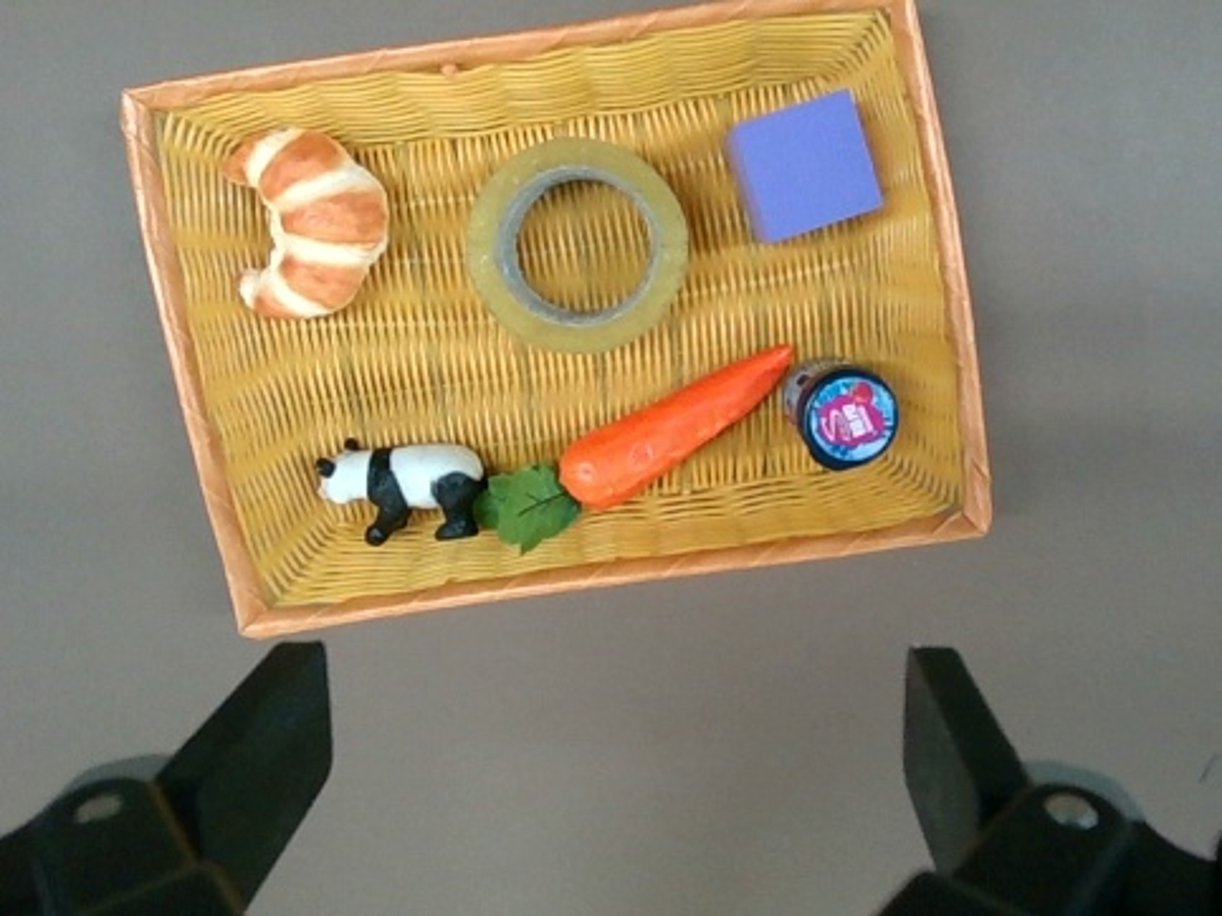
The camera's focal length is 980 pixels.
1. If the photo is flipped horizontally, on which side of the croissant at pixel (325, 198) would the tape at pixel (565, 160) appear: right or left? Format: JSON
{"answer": "left"}
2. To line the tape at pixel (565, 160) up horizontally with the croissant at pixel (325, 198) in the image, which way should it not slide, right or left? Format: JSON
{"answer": "right"}
